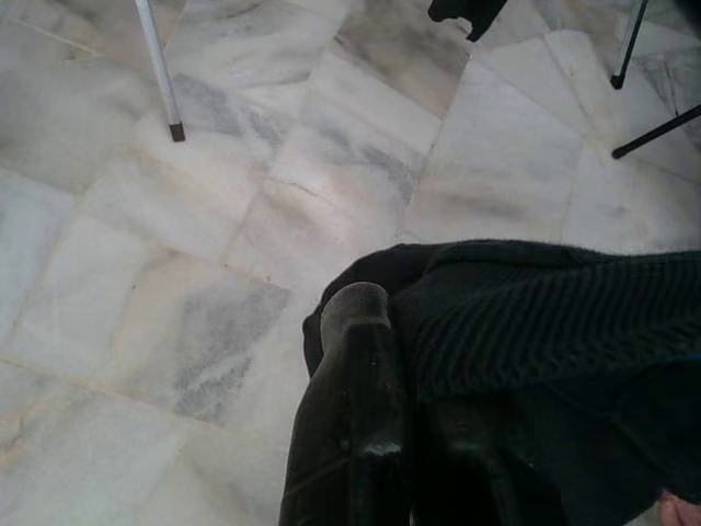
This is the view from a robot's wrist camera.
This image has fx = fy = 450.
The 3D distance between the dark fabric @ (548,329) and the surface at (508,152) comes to 0.969 meters.
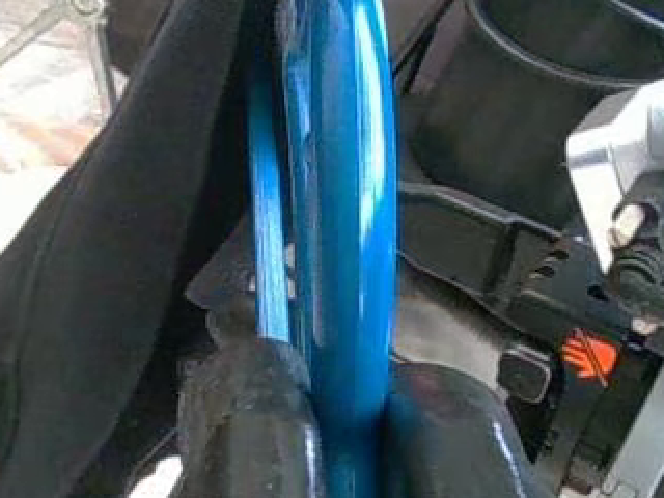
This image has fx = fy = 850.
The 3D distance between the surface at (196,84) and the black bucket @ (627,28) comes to 0.787 meters.
